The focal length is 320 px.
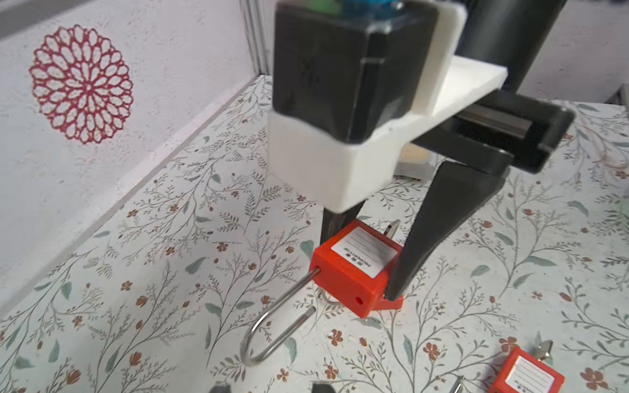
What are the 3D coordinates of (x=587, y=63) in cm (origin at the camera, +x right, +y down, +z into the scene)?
(46.5, -21.2, 64.8)

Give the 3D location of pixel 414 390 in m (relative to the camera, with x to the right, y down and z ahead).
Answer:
(0.092, 0.173, 0.310)

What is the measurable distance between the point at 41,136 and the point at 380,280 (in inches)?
21.40

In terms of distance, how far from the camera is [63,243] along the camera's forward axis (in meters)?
0.491

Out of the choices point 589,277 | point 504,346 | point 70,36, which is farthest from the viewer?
point 70,36

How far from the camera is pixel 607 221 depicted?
17.28 inches

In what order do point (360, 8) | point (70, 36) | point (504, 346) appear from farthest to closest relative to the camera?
point (70, 36) > point (504, 346) > point (360, 8)

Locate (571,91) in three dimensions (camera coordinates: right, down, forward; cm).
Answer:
(46.3, -17.7, 67.7)

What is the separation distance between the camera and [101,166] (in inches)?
21.40

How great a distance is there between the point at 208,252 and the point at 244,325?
0.423 ft

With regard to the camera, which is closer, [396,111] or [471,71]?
[396,111]

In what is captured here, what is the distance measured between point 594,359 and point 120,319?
509 millimetres

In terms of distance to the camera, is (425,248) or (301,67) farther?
(425,248)

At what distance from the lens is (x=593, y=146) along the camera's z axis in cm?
53.7

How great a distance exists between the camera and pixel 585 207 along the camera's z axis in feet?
1.502

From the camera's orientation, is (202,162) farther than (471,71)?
Yes

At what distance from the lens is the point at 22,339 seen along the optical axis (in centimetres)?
36.2

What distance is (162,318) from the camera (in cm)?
37.5

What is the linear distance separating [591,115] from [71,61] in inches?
32.63

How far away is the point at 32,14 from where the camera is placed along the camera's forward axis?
1.352 feet

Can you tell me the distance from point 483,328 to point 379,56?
359mm

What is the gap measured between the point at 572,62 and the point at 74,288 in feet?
2.939

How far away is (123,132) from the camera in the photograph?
573 millimetres
